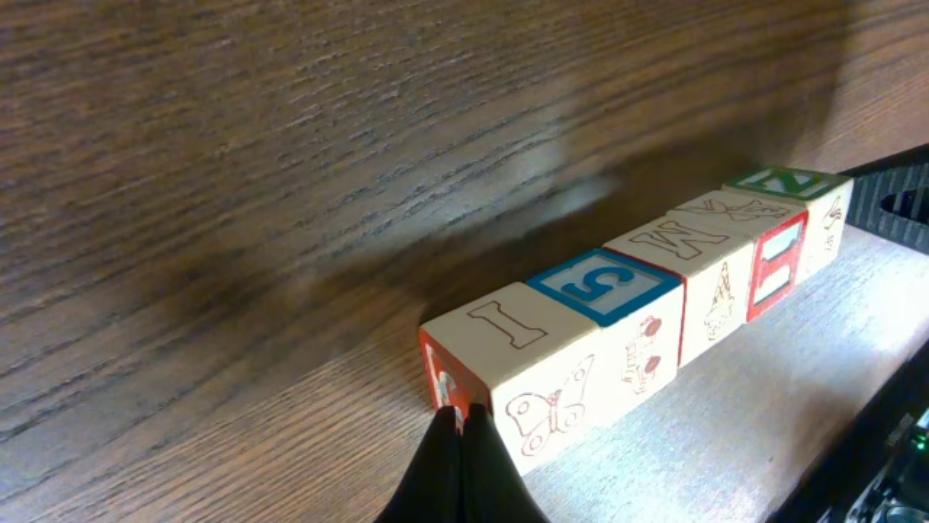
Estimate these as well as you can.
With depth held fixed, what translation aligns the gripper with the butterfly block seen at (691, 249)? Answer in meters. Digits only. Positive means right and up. [0.063, 0.018]
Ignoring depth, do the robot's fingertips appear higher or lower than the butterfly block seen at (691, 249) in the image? lower
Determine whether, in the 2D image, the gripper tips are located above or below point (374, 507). above
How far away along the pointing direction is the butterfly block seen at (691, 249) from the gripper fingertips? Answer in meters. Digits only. 0.048
